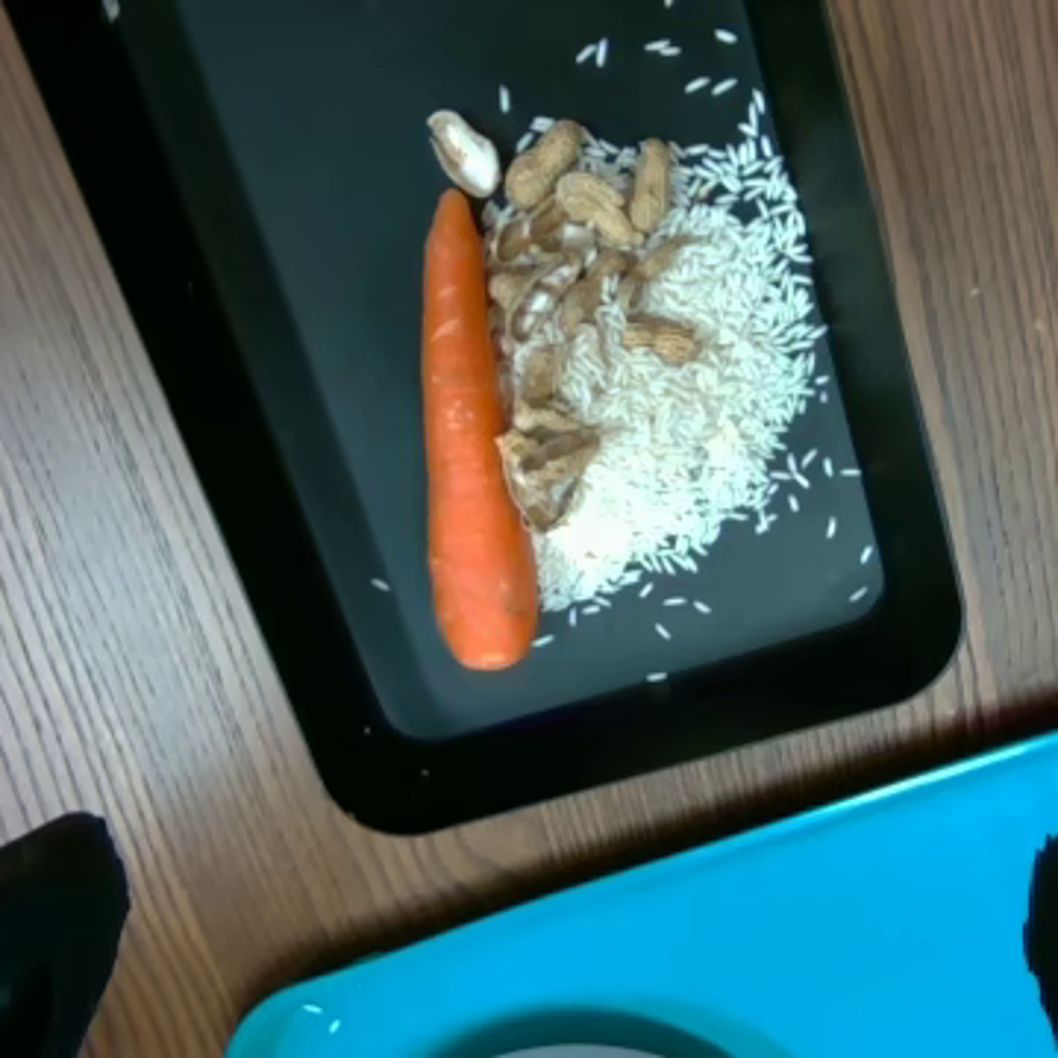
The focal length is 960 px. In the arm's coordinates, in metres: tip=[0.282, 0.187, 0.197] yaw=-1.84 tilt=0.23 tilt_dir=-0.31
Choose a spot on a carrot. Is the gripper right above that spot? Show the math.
Carrot: at (480, 559)
Spot straight below the gripper: (572, 510)
Gap right in the picture: about -0.025 m
Gap up in the picture: about -0.013 m
Picture right, in the arm's axes = (cos(yaw), sin(yaw)) = (cos(-1.84), sin(-1.84)) = (-0.266, -0.964)
Picture up, in the arm's axes = (-sin(yaw), cos(yaw)) = (0.964, -0.266)
Move = gap right * picture right + gap up * picture up = -0.025 * (-0.266, -0.964) + (-0.013) * (0.964, -0.266) = (-0.006, 0.028) m
Goal = tip + move = (0.282, 0.187) + (-0.006, 0.028) = (0.276, 0.215) m
Length of the move = sqrt((-0.006)^2 + 0.028^2) = 0.029 m
Lined up (within 0.02 m)? 0.029 >= 0.02, so no
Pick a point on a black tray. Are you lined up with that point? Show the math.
Black tray: at (195, 86)
Spot straight below the gripper: (572, 510)
Gap right in the picture: about -0.107 m
Gap up in the picture: about 0.116 m
Picture right, in the arm's axes = (cos(yaw), sin(yaw)) = (cos(-1.84), sin(-1.84)) = (-0.266, -0.964)
Picture up, in the arm's axes = (-sin(yaw), cos(yaw)) = (0.964, -0.266)
Move = gap right * picture right + gap up * picture up = -0.107 * (-0.266, -0.964) + 0.116 * (0.964, -0.266) = (0.140, 0.072) m
Goal = tip + move = (0.282, 0.187) + (0.140, 0.072) = (0.422, 0.259) m
Length of the move = sqrt(0.140^2 + 0.072^2) = 0.157 m
Lined up (within 0.02 m)? 0.157 >= 0.02, so no
